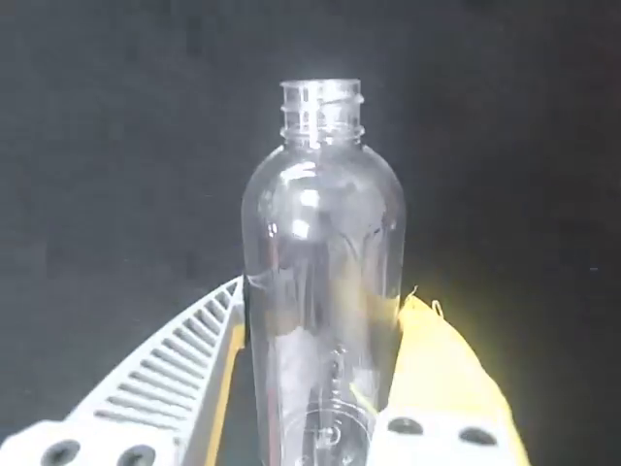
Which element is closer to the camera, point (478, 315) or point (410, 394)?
point (410, 394)

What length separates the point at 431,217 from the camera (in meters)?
0.183

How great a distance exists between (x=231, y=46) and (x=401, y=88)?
73 millimetres

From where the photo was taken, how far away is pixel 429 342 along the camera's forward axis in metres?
0.104

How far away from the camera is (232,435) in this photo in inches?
7.94

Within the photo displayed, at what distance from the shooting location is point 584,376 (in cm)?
18.1

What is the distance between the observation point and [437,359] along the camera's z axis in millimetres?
97

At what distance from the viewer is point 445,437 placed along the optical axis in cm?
7.4

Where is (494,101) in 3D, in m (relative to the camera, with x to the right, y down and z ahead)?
(0.078, -0.050, 0.176)

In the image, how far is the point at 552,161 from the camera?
176 millimetres

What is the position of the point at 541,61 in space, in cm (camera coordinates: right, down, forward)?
(9.5, -6.5, 17.3)

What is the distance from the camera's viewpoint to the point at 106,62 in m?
0.192

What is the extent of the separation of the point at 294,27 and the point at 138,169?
0.090m

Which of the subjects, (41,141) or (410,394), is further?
(41,141)

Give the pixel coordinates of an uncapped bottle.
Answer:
[325, 243]

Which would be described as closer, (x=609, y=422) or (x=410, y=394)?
(x=410, y=394)

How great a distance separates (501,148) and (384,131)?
0.153 ft

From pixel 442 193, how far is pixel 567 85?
2.45 inches
